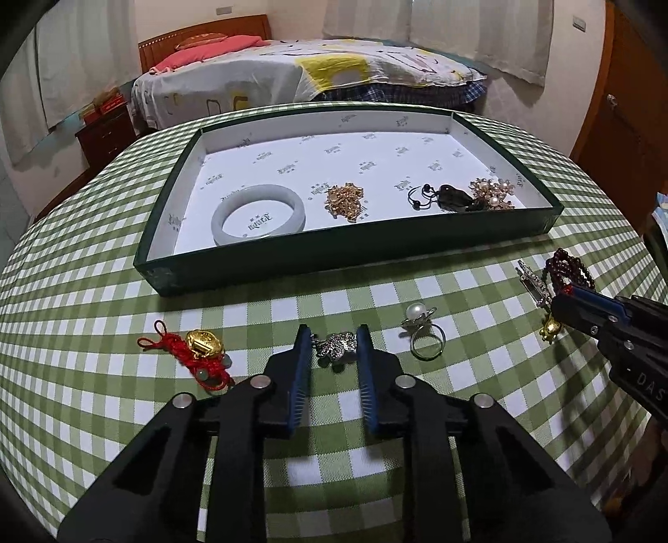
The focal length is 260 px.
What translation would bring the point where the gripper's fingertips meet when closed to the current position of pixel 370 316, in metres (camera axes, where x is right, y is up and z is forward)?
(0.020, 0.009, 0.007)

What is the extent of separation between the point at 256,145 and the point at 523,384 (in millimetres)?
327

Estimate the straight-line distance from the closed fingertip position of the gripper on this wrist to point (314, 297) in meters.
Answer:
0.026

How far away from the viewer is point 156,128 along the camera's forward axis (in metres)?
1.175

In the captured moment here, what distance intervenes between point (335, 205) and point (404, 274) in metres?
0.073

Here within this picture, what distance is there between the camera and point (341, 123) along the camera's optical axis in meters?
0.274

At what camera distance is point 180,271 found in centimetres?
12.6

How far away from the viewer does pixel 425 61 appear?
85.5 centimetres

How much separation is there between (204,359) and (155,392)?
0.041 meters

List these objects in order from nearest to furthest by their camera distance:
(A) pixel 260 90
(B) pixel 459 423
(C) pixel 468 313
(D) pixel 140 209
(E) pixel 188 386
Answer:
(B) pixel 459 423 → (E) pixel 188 386 → (C) pixel 468 313 → (D) pixel 140 209 → (A) pixel 260 90

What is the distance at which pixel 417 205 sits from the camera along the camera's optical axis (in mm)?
191

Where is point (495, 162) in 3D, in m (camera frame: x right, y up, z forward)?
(0.184, 0.122, 0.233)

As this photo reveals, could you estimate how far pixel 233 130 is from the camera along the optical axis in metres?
0.251

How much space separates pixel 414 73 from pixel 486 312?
883 mm

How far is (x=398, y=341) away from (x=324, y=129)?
0.256 m

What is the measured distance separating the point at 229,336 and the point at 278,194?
0.115 metres

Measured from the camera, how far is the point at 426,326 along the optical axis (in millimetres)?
134

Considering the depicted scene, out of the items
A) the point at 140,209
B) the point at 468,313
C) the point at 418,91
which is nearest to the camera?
the point at 468,313

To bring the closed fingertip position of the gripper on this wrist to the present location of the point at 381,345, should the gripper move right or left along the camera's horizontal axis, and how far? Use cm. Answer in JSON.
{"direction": "right", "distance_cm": 2.5}

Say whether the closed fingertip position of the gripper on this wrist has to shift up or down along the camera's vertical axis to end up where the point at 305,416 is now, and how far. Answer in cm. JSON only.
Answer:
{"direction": "down", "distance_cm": 3.3}

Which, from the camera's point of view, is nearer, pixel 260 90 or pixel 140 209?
pixel 140 209

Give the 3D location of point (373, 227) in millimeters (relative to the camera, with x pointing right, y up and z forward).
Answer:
(20, 22, 131)

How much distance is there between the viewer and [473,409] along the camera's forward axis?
6.2 centimetres

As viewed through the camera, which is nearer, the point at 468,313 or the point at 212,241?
the point at 468,313

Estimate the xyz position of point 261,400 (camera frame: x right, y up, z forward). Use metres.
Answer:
(-0.022, -0.040, 0.070)

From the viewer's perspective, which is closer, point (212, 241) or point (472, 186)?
point (212, 241)

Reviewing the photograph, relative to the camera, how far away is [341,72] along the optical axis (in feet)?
1.537
